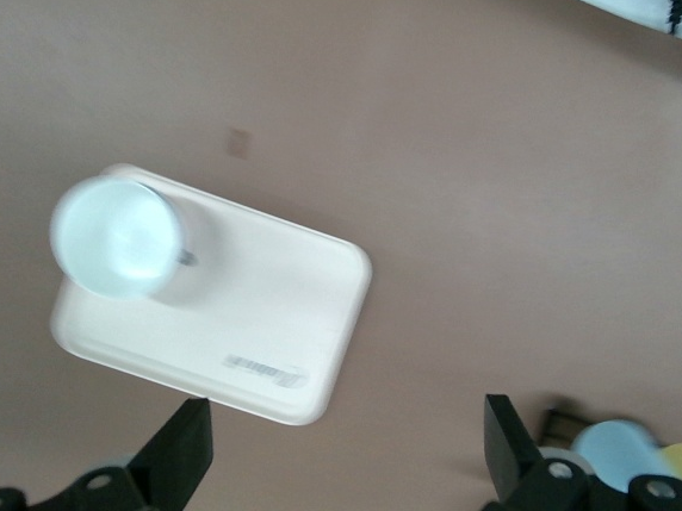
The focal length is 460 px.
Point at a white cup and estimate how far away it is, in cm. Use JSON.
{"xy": [119, 237], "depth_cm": 49.5}
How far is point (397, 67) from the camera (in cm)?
50.8
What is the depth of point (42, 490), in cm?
52.7
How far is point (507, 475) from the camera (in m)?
0.121
